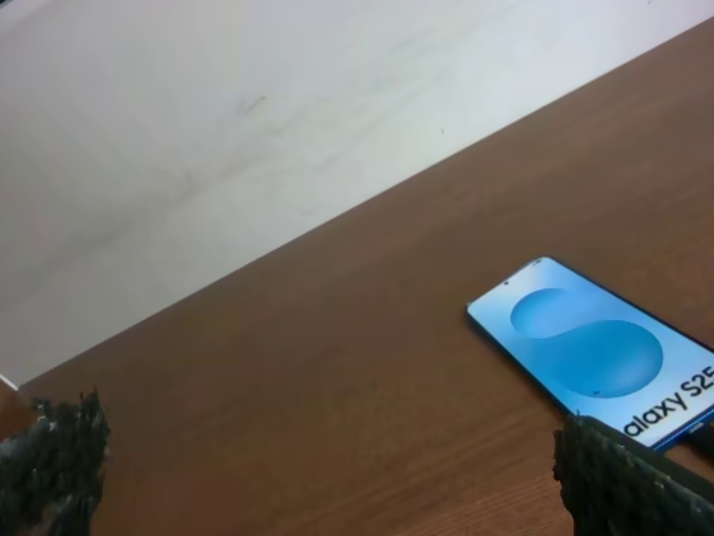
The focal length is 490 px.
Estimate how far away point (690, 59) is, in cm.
49.5
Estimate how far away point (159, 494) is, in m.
0.373
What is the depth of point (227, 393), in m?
0.433
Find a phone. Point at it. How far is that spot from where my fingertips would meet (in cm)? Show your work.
Where the fingertips would meet: at (335, 438), depth ≈ 9.5 cm
Phone: at (627, 372), depth ≈ 25.6 cm
Forward = object depth − fingertip depth = 25.6 − 9.5 = 16.1 cm
Right of the fingertips ≈ 15.2 cm
Down from the fingertips ≈ 2.3 cm
Distance = √(forward² + right² + down²) = √(16.1² + 15.2² + 2.3²) = 22.3 cm
